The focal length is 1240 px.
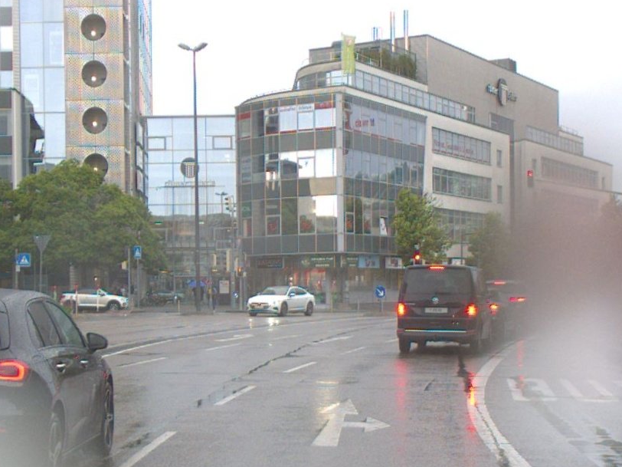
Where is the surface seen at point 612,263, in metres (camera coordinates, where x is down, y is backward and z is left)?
(0.82, -34.90, -8.35)

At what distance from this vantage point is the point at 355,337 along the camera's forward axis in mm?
31133

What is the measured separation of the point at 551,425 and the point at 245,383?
597 centimetres

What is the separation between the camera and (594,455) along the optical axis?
10.8 metres

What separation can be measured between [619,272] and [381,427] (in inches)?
916

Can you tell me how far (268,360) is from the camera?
2260cm

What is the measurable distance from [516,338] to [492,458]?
20.7 meters

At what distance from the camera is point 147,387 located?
55.3 feet

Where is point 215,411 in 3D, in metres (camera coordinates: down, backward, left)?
(1.90, -13.83, 1.08)

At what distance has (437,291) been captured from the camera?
27.9 metres

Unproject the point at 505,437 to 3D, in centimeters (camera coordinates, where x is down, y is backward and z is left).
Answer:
(186, -1188, -185)

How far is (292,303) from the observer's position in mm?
60560

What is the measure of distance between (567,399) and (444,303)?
12157 mm

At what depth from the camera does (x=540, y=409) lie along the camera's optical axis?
48.4 feet

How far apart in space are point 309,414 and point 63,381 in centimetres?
648

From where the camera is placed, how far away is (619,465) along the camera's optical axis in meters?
10.2

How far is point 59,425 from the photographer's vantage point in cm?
817
